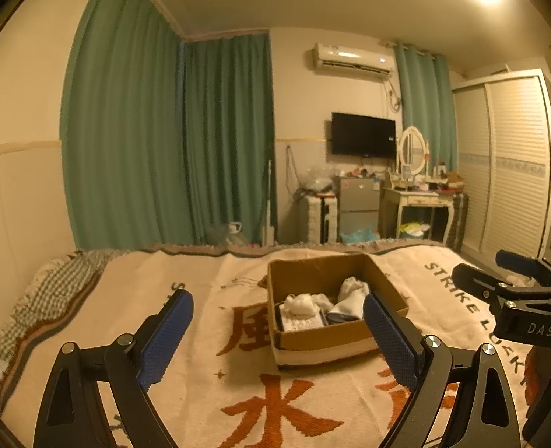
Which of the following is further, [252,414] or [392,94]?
[392,94]

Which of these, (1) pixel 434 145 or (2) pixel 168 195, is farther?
(1) pixel 434 145

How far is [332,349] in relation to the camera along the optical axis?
28.1 centimetres

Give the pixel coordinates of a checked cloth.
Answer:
[53,288]

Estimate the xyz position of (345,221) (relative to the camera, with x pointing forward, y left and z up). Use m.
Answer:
(1.878, -0.597, 0.022)

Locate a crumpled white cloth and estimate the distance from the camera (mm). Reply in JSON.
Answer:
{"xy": [302, 302], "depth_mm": 368}

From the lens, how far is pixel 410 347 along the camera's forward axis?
6.8 centimetres

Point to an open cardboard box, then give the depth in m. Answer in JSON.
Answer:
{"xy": [383, 284], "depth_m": 0.395}

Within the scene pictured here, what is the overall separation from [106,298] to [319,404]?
546mm

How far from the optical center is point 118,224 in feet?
3.355

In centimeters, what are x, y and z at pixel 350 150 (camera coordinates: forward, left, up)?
(204.1, -71.9, 71.4)

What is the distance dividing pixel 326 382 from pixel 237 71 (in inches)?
95.76

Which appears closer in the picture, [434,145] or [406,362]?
[406,362]

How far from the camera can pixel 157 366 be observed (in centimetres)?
7.0

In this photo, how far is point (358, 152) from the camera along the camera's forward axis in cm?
204.6

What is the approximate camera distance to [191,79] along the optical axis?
184.5 centimetres

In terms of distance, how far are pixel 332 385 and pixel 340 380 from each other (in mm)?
16

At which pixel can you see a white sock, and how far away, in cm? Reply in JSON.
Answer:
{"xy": [350, 296], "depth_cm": 39.0}

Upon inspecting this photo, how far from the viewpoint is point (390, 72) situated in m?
1.781

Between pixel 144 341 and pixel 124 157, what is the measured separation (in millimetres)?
1355

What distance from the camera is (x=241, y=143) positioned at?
2090 mm
